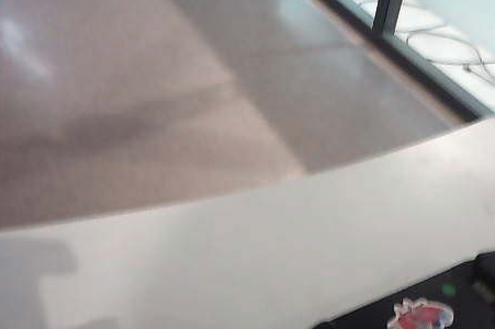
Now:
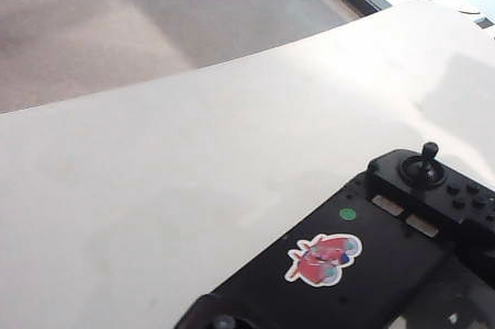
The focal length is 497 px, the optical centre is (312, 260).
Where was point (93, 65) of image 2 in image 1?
[209, 150]
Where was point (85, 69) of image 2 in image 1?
[201, 153]
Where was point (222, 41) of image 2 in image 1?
[320, 131]
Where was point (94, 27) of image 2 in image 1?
[213, 118]
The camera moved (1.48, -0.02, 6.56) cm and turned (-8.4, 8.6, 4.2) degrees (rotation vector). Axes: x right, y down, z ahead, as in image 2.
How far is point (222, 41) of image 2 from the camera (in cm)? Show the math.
Match in image 1: (320, 131)
Lens distortion: small
Corrected for the turn = (320, 131) rotated by (8.4, -8.6, -4.2) degrees = (230, 50)
Shift in y = 50 - 41 = 9 px, too small to triangulate
Depth ≈ 156.3 cm
